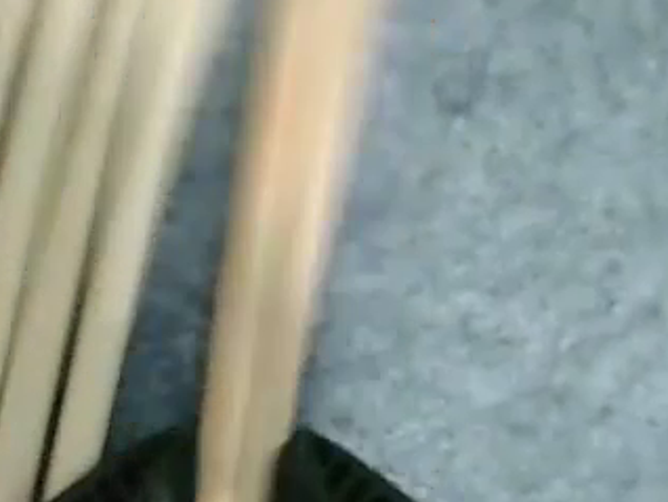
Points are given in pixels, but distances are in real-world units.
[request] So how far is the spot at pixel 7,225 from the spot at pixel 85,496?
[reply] 3.5 cm
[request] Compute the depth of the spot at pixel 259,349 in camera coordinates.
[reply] 12.6 cm
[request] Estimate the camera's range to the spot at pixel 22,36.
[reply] 11.1 cm
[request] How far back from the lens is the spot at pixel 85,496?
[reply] 10.3 cm
